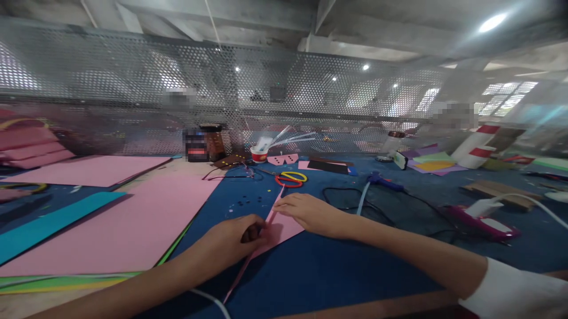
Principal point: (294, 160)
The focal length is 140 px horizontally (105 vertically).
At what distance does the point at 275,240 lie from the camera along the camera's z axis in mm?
262

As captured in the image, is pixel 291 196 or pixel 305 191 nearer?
pixel 291 196

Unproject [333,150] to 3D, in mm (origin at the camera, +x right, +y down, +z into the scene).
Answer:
(223, -78, 805)

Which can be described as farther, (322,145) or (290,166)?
(322,145)

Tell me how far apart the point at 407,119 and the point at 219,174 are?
84.0 centimetres

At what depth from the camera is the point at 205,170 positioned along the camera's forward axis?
50.4 centimetres

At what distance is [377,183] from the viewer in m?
0.479

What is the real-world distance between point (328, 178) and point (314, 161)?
163 mm

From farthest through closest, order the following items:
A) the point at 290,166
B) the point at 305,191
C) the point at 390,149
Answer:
the point at 390,149 > the point at 290,166 > the point at 305,191

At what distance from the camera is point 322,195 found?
0.407 meters

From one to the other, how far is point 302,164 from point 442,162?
2.368ft

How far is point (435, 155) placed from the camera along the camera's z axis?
77.0 centimetres

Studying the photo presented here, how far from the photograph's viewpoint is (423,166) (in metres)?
0.661

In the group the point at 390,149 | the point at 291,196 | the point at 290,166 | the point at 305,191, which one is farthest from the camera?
the point at 390,149

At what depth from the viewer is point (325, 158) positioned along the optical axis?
669 millimetres

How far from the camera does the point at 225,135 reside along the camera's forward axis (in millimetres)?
566

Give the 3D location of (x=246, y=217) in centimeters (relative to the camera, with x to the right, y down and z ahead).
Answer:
(-8.6, 13.6, 24.8)

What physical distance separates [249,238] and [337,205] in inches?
8.99

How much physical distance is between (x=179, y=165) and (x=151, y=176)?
9.6 cm

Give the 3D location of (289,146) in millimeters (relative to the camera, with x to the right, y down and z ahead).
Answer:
(-28, -98, 777)

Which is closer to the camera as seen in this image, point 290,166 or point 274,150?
point 290,166

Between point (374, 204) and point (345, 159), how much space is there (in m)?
0.342

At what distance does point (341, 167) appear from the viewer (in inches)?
23.25
